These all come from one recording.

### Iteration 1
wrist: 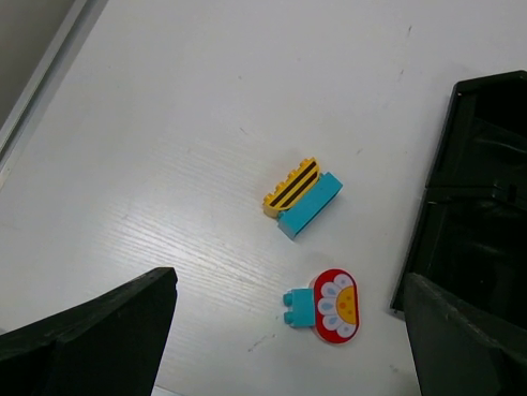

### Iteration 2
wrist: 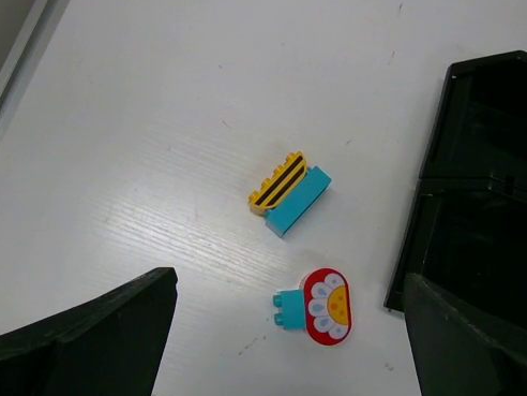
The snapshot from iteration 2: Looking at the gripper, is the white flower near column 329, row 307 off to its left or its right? right
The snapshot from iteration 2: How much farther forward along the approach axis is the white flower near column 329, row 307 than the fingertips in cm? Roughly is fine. 9 cm
